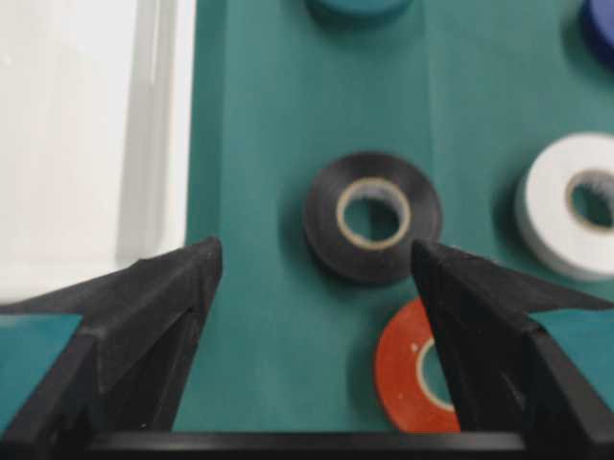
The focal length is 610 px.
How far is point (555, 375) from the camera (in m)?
0.085
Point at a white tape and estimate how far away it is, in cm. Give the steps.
Location: (574, 246)
Edge pixels: (564, 138), (564, 274)
Size in the image = 274 - 138 = 136 px
Actual size ≈ 7.1 cm
Distance from the camera = focal length * actual size / size in the image = 610 * 7.1 / 136 = 31.8 cm
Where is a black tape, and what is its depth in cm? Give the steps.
Location: (387, 265)
Edge pixels: (330, 268), (410, 164)
Size in the image = sqrt((410 - 330)^2 + (268 - 164)^2) = 131 px
Actual size ≈ 6.9 cm
Distance from the camera = focal length * actual size / size in the image = 610 * 6.9 / 131 = 32.1 cm
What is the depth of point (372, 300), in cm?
30.9
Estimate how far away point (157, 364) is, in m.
0.134
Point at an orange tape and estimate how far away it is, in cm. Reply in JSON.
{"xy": [416, 412], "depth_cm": 27.5}
